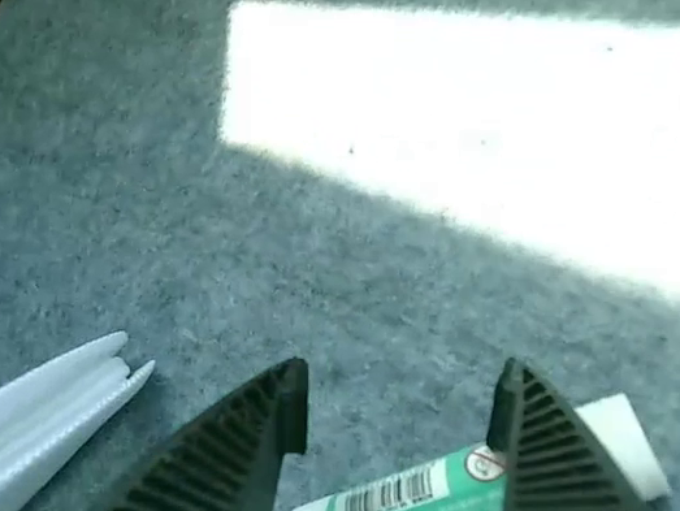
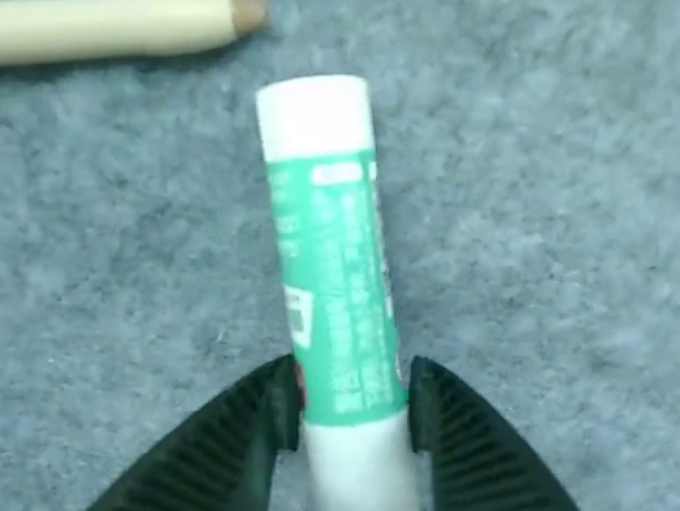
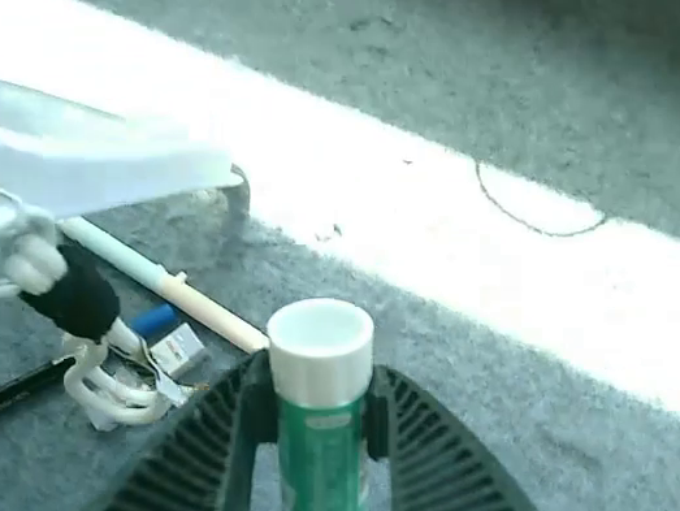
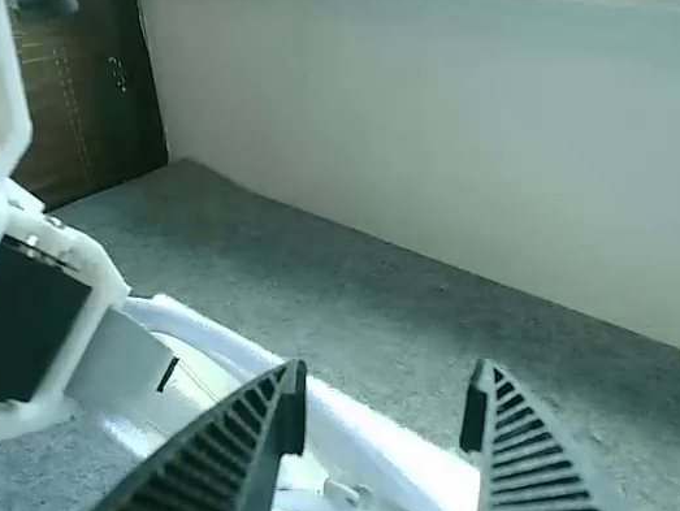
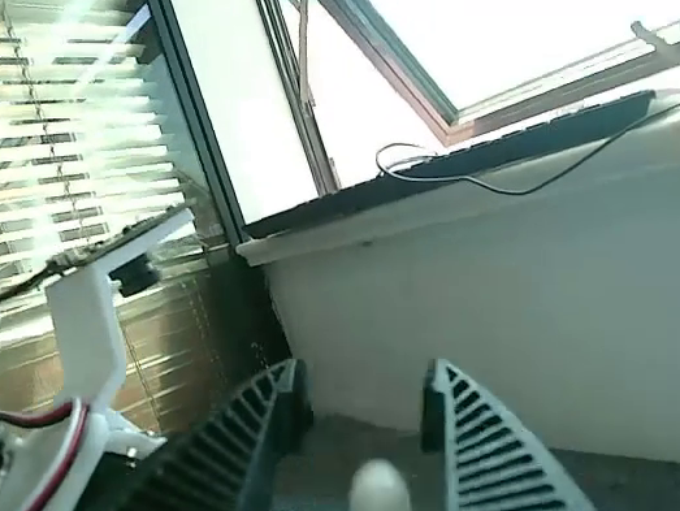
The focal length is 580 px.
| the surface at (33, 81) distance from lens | 688 mm. |
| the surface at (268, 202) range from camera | 832 mm. |
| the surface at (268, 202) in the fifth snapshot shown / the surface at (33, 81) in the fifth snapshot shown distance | 317 mm. |
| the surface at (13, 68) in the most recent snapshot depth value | 678 mm. |
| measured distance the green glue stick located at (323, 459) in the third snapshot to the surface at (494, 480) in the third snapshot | 40 mm. |
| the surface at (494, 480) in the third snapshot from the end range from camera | 90 mm. |
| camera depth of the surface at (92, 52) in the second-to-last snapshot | 692 mm. |
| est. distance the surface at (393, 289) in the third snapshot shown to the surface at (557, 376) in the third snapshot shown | 95 mm. |
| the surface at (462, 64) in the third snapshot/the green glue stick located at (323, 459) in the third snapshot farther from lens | The surface at (462, 64) in the third snapshot. |
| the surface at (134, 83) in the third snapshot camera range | 338 mm. |
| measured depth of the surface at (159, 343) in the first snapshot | 198 mm. |
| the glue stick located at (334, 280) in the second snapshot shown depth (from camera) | 107 mm. |
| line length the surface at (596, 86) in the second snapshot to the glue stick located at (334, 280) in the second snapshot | 63 mm. |
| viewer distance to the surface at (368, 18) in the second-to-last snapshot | 504 mm. |
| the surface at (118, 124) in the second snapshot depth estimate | 121 mm. |
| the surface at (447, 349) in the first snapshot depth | 146 mm. |
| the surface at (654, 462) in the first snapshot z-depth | 107 mm. |
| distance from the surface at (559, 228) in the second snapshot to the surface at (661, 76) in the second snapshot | 35 mm. |
